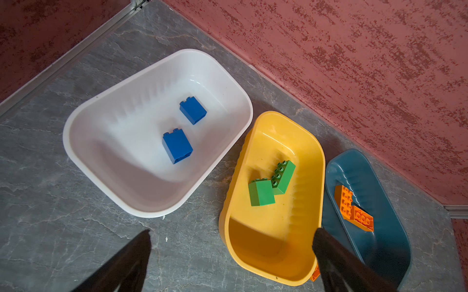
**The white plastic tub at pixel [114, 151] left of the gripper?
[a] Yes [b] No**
[a]

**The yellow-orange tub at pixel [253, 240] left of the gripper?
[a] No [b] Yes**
[a]

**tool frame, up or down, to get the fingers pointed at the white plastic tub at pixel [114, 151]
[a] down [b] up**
[a]

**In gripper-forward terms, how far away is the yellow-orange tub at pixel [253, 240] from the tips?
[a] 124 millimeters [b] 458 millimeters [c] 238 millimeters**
[a]

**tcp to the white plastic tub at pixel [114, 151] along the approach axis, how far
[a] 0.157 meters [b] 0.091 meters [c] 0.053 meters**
[a]

